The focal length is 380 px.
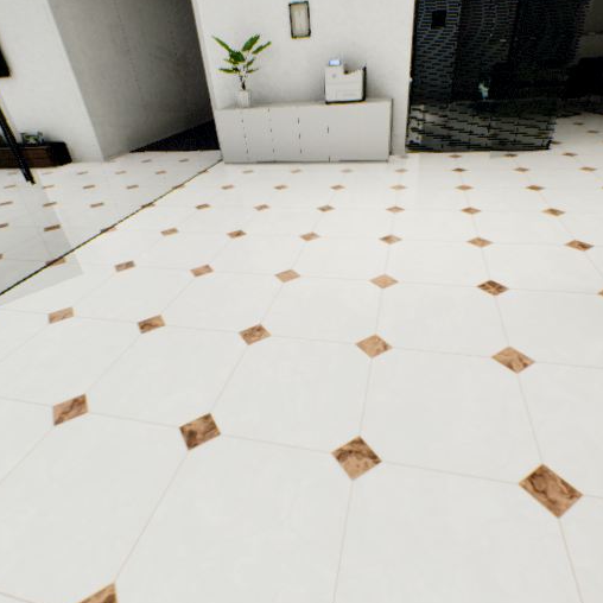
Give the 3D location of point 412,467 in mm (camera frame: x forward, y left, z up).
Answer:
(1565, -466, -693)

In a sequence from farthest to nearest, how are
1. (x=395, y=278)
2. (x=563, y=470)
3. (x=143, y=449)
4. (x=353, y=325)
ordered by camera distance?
(x=395, y=278)
(x=353, y=325)
(x=143, y=449)
(x=563, y=470)

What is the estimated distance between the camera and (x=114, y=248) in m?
3.75

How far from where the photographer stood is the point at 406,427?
1.73 metres

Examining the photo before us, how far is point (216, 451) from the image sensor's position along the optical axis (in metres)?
1.71

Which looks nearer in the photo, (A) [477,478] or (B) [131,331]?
(A) [477,478]

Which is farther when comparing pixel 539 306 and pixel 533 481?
pixel 539 306

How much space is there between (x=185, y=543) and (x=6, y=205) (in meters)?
5.71

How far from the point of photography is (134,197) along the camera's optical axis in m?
5.13

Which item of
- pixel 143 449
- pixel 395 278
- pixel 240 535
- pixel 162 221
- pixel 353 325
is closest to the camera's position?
pixel 240 535

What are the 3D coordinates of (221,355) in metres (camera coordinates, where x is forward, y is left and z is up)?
(2.27, 0.47, -0.32)

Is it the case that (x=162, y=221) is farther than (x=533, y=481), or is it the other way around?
(x=162, y=221)

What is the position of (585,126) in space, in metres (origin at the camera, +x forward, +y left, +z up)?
(6.64, -5.03, 3.09)

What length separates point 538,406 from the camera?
176 cm

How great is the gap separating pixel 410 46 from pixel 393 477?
565 cm

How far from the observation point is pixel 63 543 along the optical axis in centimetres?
144

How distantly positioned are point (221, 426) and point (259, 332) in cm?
73

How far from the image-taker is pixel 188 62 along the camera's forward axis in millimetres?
9532

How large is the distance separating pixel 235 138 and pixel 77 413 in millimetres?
5049

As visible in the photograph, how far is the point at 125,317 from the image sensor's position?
271 cm

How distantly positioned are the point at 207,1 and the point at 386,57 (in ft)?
8.78

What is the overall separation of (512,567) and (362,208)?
3.46 metres

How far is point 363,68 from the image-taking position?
202 inches
